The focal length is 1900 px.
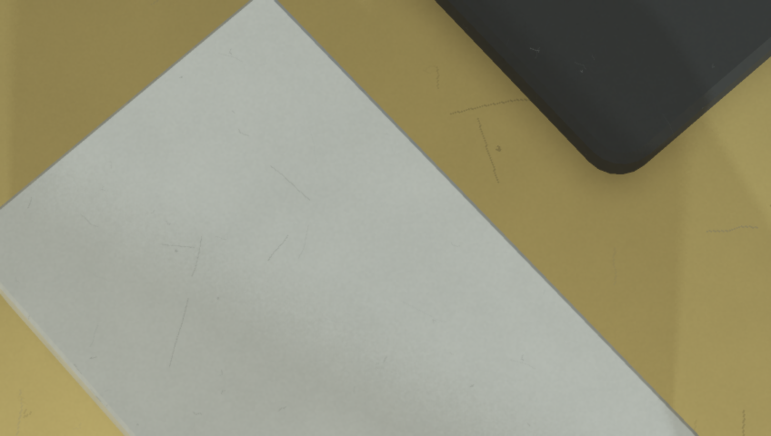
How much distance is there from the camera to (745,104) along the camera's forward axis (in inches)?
17.93

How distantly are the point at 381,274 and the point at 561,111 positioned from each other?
7.9 centimetres

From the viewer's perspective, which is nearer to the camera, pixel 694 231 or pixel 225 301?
pixel 225 301

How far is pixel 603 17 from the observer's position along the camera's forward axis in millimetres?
449

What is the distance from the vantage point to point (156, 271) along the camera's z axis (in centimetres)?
38.8

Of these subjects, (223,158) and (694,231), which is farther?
(694,231)

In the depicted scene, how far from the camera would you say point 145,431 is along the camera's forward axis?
0.378 m

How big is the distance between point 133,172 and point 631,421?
114mm

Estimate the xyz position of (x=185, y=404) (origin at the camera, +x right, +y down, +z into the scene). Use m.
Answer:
(-0.040, 0.037, 0.380)

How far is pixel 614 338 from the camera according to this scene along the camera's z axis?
0.439m

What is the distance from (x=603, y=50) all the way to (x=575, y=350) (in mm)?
93

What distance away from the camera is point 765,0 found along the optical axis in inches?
17.72

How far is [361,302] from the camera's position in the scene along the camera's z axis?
0.386 metres

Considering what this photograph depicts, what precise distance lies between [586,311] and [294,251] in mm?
85

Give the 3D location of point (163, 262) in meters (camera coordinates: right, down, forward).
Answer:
(-0.045, 0.009, 0.388)

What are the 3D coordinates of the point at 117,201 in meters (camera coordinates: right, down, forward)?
(-0.055, -0.003, 0.392)

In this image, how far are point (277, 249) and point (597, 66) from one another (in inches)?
3.96

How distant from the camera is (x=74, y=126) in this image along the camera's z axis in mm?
454

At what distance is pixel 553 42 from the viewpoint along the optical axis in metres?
0.447

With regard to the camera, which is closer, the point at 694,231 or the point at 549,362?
the point at 549,362

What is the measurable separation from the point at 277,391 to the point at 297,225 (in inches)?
1.37
